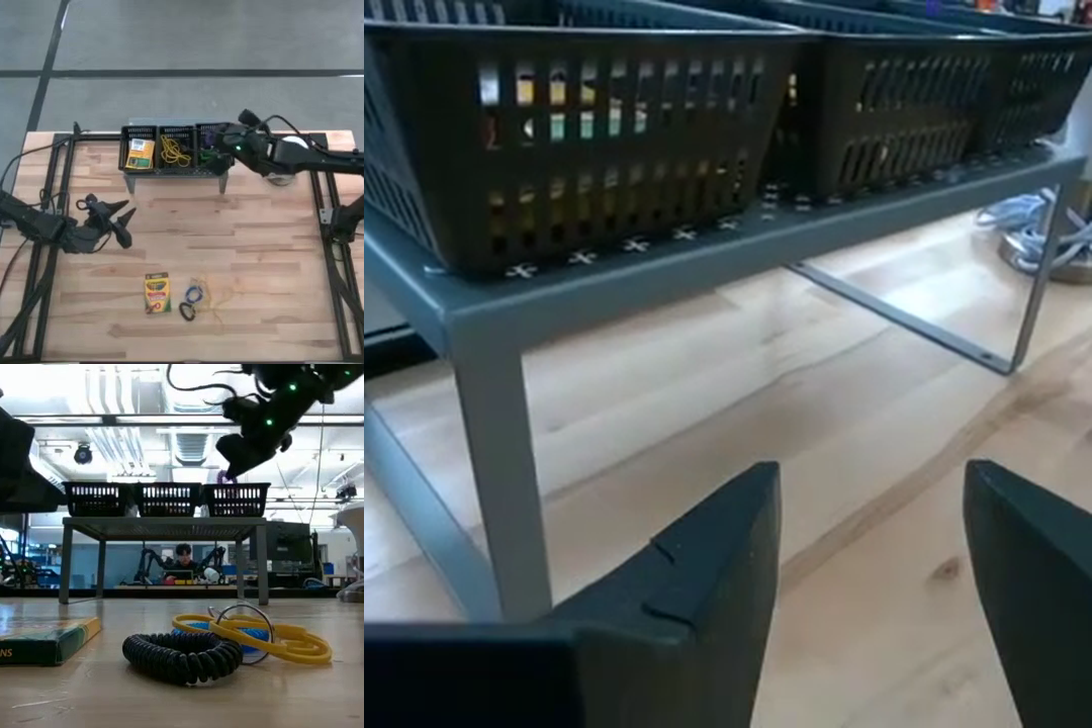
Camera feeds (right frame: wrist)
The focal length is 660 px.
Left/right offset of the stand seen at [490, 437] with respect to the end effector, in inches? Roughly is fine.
Probably 4 inches left.
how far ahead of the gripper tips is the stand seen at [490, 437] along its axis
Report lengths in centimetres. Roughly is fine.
5 centimetres from the fingertips.
